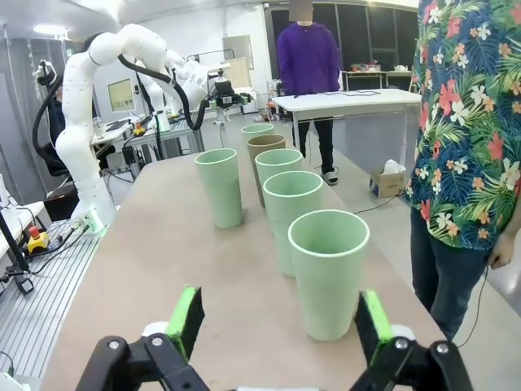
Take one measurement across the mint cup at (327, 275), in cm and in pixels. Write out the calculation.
Actual span ≈ 7.5 cm
Edge pixels: (296, 275), (362, 275)
Span in pixels = 362 - 296 = 66 px
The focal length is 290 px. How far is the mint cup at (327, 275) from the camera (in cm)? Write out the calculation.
Depth = focal length · actual span / span in pixels = 290 · 7.5 / 66 = 33.0 cm
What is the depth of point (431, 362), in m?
0.07
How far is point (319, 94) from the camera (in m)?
2.25
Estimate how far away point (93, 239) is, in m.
0.95
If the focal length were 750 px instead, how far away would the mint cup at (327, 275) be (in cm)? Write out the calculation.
Depth = focal length · actual span / span in pixels = 750 · 7.5 / 66 = 85.2 cm
